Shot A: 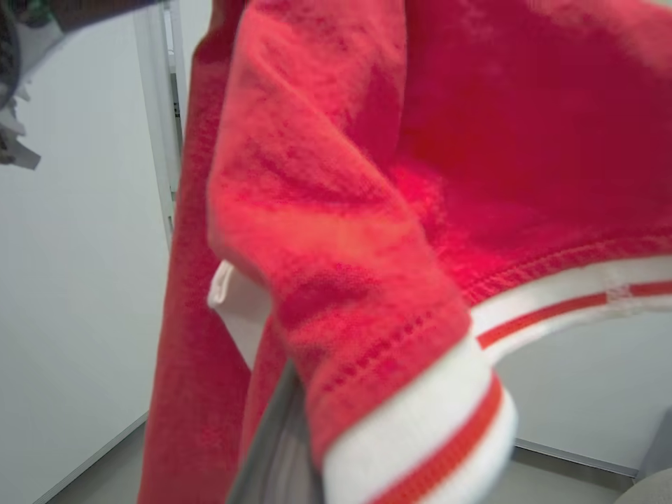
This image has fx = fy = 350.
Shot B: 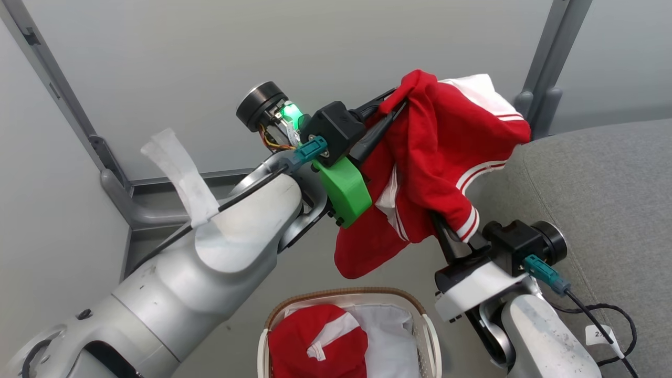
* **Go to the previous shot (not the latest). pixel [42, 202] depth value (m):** 0.465
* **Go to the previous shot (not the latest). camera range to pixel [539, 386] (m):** 0.607
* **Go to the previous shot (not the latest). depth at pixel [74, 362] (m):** 0.545
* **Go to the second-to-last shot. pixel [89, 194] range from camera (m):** 0.527
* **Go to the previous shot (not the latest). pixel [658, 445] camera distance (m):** 0.547
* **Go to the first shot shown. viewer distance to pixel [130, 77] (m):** 0.553
